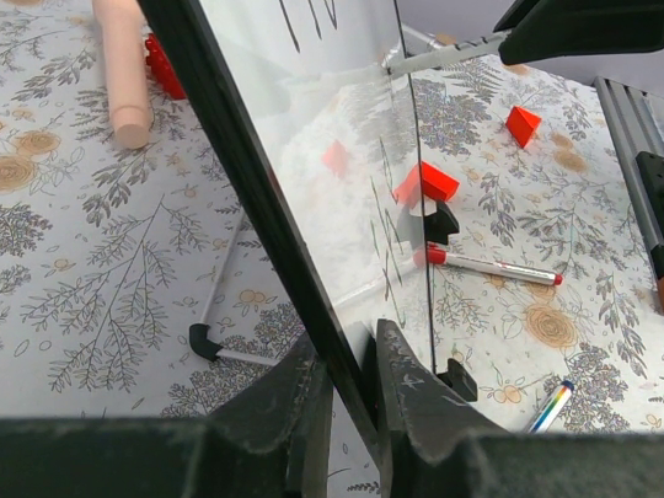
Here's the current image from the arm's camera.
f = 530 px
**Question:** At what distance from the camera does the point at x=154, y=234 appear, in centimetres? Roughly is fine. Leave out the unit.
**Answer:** 38

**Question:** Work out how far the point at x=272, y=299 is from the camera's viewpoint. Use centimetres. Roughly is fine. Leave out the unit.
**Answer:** 35

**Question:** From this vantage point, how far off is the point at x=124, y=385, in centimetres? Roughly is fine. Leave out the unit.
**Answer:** 29

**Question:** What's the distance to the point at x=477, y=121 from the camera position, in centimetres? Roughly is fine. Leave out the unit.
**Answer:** 60

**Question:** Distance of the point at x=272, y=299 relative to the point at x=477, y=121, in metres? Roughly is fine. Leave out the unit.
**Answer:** 0.36

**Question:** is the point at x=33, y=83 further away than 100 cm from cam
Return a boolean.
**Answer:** False

